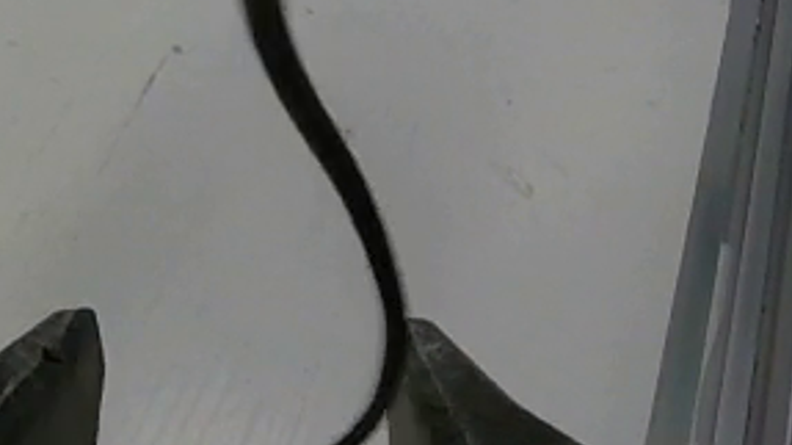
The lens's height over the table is 0.22 m.
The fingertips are 0.09 m off the table.
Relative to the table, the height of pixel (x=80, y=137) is 0.00 m.
